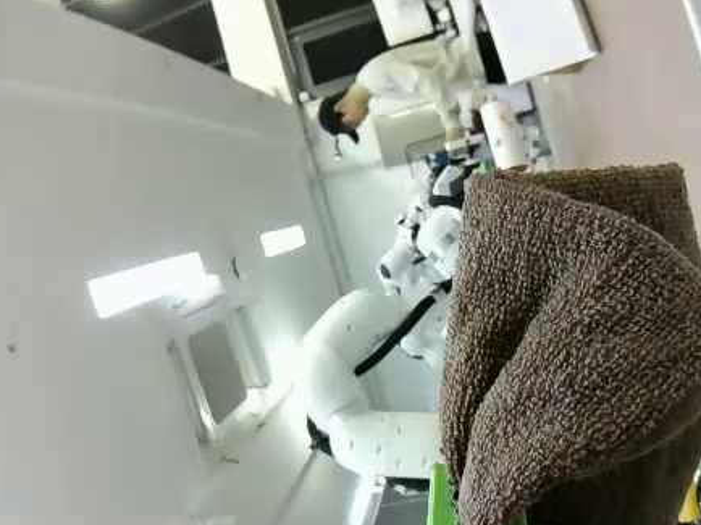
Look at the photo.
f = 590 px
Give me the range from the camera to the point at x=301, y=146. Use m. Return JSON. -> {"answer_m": 6.24}
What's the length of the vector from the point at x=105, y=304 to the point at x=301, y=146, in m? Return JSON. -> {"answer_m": 3.95}
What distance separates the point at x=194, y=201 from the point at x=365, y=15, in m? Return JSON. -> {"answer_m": 3.65}
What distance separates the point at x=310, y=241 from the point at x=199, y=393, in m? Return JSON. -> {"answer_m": 2.78}
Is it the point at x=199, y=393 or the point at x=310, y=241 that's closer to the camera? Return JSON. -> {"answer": "point at x=199, y=393"}
